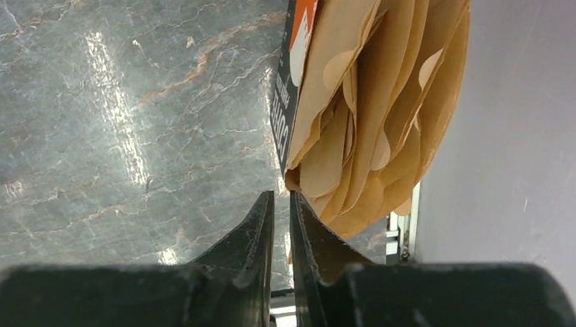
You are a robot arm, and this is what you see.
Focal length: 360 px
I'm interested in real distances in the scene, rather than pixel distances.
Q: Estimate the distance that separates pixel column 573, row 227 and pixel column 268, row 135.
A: 0.256 m
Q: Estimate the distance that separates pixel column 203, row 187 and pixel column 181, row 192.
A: 0.024 m
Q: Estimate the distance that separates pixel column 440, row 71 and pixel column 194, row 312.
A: 0.163 m
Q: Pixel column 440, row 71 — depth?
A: 0.165 m
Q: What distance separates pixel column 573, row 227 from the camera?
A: 0.227 m
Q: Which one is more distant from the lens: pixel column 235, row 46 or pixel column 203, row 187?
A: pixel column 203, row 187
